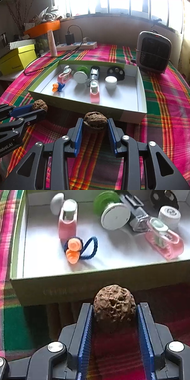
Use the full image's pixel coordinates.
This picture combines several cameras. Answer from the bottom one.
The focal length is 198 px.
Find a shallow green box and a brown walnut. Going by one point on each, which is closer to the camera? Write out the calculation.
Shallow green box: pixel (63, 289), depth: about 14.0 cm
Brown walnut: pixel (115, 304), depth: about 11.1 cm
Compare the depths: 11.1 < 14.0
Answer: brown walnut
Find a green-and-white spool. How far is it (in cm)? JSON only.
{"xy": [113, 211], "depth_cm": 20.1}
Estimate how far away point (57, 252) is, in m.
0.19
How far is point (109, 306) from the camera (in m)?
0.11
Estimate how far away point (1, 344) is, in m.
0.12
